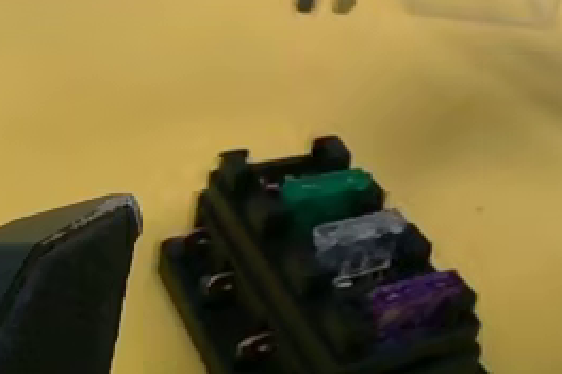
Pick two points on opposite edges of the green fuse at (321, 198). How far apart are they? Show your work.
True size: about 1.8 cm
Opposite edges: (285, 204), (369, 192)
Apparent size = sqrt((369 - 285)^2 + (204 - 192)^2) = 85 px
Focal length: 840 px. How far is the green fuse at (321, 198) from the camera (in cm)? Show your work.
Depth = focal length * true size / apparent size = 840 * 1.8 / 85 = 17.8 cm
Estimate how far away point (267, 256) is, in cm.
16.1
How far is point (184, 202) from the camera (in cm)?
21.3
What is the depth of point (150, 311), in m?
0.181
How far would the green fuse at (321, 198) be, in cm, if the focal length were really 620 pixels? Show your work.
Depth = focal length * true size / apparent size = 620 * 1.8 / 85 = 13.1 cm
